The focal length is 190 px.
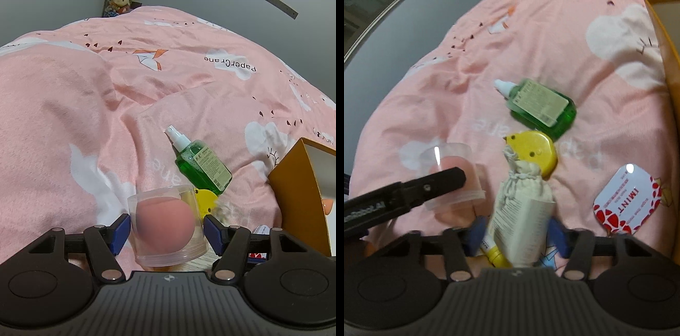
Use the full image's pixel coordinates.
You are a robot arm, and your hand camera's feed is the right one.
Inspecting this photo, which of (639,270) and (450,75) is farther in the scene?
(450,75)

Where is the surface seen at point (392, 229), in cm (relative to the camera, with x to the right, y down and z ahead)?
(-13.7, 6.7, 18.1)

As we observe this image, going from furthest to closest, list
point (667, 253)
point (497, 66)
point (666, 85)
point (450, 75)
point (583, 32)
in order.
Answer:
1. point (450, 75)
2. point (497, 66)
3. point (583, 32)
4. point (666, 85)
5. point (667, 253)

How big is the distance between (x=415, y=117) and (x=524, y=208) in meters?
0.230

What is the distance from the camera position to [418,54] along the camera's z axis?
3.418ft

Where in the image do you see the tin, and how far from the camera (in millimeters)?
(628, 201), 139 millimeters

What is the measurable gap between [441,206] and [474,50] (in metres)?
0.328

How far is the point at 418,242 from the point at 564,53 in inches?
9.70

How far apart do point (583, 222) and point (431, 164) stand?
0.155 meters

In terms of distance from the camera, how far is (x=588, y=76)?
0.193 metres

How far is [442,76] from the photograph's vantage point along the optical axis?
298 mm

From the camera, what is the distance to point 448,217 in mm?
189

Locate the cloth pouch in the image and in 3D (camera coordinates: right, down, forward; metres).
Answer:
[520,196], at (0.006, 0.020, 0.137)

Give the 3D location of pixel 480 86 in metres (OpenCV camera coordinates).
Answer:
(-0.048, -0.123, 0.271)

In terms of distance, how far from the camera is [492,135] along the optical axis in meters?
0.242

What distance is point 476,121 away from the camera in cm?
25.3

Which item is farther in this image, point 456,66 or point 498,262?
point 456,66

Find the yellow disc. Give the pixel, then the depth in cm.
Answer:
(536,152), 20.0 cm

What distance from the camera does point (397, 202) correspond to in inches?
4.40

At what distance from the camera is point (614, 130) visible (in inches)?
6.56
